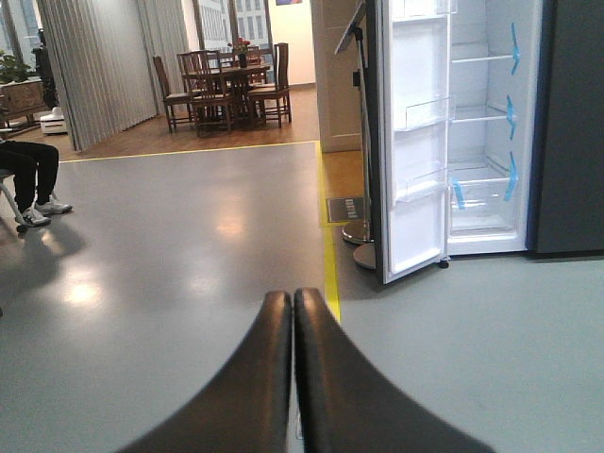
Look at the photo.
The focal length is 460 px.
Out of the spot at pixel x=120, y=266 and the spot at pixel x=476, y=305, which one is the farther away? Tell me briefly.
It would be the spot at pixel x=120, y=266.
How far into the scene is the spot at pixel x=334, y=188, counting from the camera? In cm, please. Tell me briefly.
Roughly 330 centimeters.
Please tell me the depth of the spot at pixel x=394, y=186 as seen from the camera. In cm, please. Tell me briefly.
It's roughly 173 centimeters from the lens.
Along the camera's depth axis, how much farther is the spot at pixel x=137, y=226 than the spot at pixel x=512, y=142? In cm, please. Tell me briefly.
Roughly 92 centimeters farther from the camera.
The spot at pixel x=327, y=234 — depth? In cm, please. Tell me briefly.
Approximately 254 centimeters.
